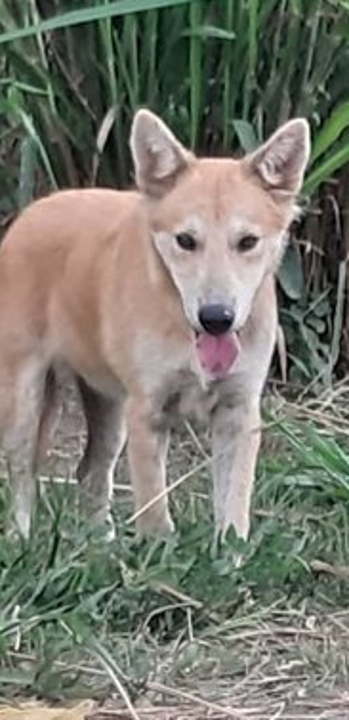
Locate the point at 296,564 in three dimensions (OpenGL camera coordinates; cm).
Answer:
(28, -47, -579)

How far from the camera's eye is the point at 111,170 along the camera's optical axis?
7689 millimetres

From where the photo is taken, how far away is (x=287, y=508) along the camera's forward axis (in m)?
6.38

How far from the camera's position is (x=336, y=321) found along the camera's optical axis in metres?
7.87

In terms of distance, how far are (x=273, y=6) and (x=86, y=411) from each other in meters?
1.31

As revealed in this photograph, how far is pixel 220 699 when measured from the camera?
16.5 feet

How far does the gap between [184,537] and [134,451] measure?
1.38ft

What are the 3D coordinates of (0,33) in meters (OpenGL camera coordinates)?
(-0.50, 0.94, -7.37)

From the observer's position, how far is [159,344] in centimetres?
634

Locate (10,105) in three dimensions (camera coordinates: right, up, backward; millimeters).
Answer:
(-438, 678, -6827)

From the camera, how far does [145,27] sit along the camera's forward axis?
7.34 metres

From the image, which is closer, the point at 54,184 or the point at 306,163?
the point at 306,163

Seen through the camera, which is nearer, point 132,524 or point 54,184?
point 132,524

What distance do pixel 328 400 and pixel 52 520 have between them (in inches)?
75.7

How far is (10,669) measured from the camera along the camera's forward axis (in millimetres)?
5018

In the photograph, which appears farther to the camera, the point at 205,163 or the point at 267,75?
the point at 267,75

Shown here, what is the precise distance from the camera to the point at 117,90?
739 cm

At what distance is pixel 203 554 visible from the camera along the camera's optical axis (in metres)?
5.75

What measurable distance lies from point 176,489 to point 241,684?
5.48 ft

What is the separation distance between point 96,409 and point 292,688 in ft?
7.20

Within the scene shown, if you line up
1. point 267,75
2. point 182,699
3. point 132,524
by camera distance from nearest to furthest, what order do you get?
1. point 182,699
2. point 132,524
3. point 267,75

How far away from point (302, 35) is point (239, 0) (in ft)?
0.90

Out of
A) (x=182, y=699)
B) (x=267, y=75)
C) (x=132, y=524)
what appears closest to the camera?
(x=182, y=699)
